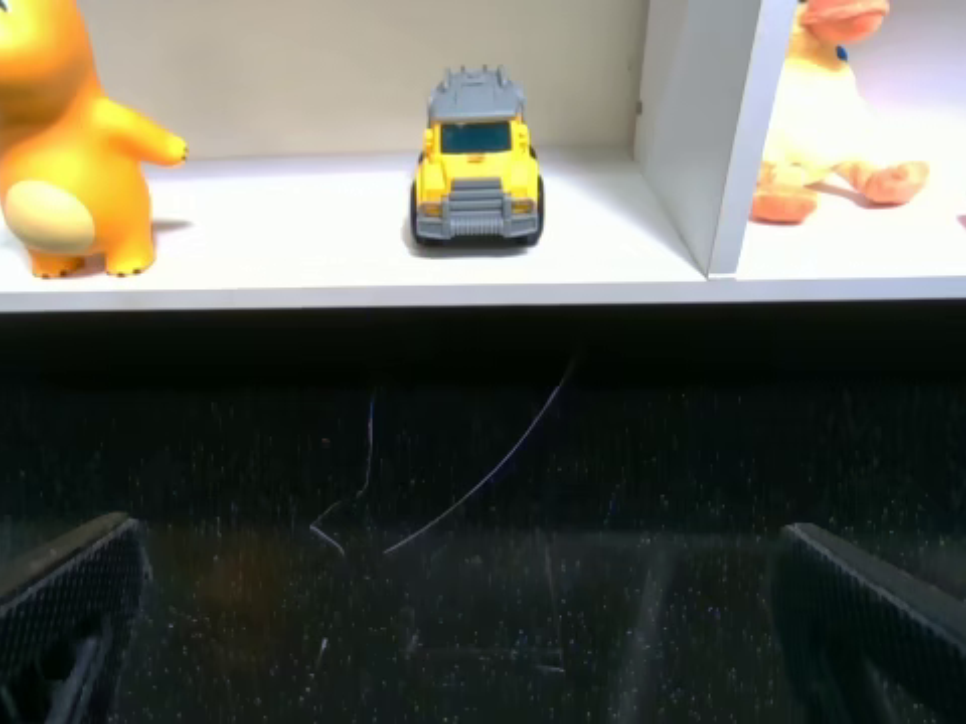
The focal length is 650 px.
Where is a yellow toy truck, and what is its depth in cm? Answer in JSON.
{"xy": [477, 188], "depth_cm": 30.7}
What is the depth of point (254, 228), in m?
0.37
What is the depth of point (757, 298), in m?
0.30
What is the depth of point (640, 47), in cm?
42.4
